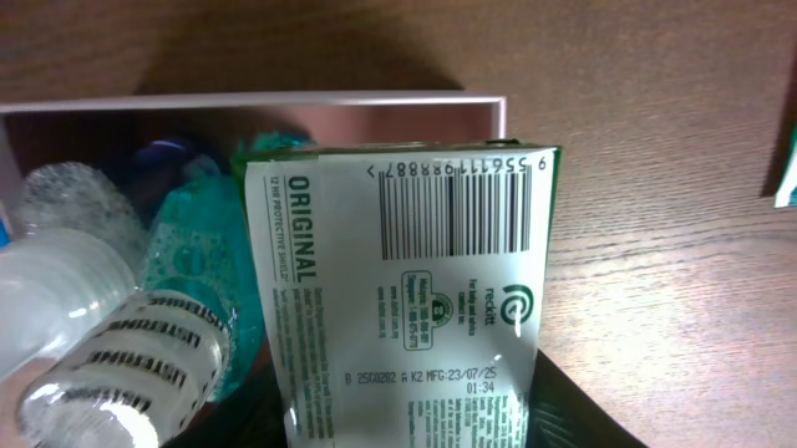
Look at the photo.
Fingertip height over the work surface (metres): 0.159
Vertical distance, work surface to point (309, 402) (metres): 0.180
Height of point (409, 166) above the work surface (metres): 0.176
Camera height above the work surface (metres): 0.237
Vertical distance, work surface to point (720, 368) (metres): 0.000
